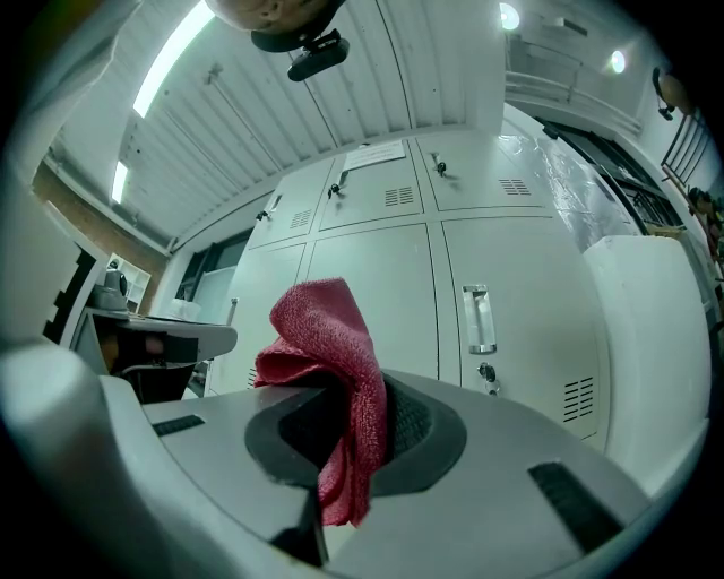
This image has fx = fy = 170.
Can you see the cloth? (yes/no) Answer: Yes
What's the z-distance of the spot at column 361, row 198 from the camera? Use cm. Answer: 42.6
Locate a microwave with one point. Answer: Not in view
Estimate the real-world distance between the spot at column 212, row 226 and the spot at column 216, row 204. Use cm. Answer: 39.6
